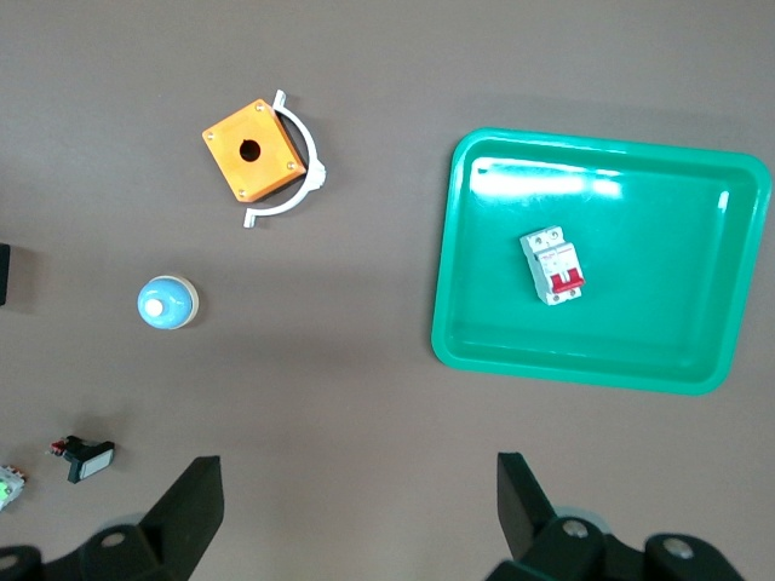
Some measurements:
Prompt: The green tray at [460, 242]: how far above or below the gripper axis, as the wrist camera sees it? A rough figure will do.
Response: 7 centimetres up

Prompt: Quick one: lateral offset from the jaws to the green tray at [460, 242]? A rough figure will do.
Response: 9 centimetres right

Prompt: What's the approach distance from the fingertips to the green tray at [460, 242]? A rough figure will do.
Response: 37 centimetres

